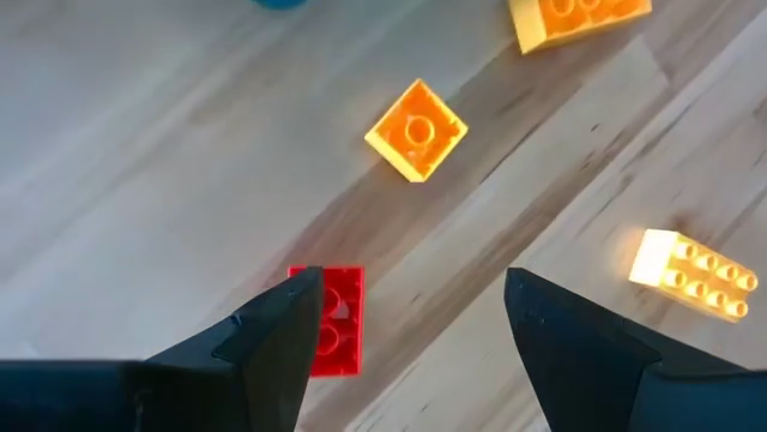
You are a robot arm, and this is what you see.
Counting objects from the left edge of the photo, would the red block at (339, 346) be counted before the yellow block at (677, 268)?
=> Yes.
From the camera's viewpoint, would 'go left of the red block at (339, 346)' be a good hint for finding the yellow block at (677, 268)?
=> No.
